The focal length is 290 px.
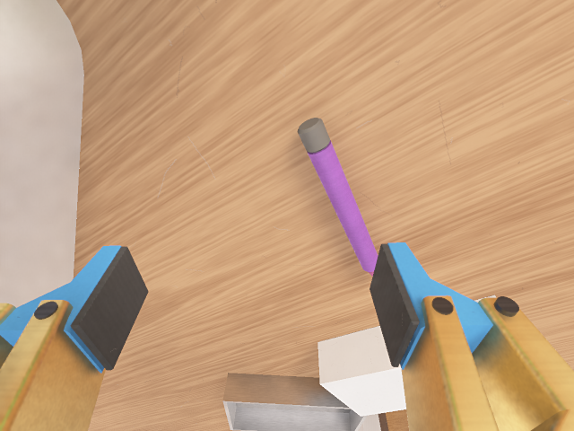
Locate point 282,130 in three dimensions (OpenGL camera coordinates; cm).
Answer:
(-0.2, 3.5, -12.1)

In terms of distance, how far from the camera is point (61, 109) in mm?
105

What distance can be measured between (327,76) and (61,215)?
0.136m

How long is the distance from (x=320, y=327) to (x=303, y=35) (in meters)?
0.188

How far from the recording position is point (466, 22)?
0.096 meters

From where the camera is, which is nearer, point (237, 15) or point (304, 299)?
point (237, 15)

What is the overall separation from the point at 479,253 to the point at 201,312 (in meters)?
0.183

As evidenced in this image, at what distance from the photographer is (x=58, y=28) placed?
94 mm

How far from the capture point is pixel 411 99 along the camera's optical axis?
4.39 inches

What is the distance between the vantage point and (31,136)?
0.095m

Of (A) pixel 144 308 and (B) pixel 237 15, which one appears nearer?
(B) pixel 237 15

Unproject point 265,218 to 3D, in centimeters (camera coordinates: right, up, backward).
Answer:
(-1.1, -0.2, -15.2)

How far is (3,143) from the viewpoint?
0.084 metres

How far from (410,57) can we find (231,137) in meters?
0.074

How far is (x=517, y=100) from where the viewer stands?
0.110m

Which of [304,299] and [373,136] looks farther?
[304,299]

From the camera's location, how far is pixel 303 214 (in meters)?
0.149

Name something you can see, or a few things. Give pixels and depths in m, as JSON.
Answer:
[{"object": "tray", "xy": [284, 396], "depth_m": 0.259}, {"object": "pen", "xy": [338, 189], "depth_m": 0.126}]
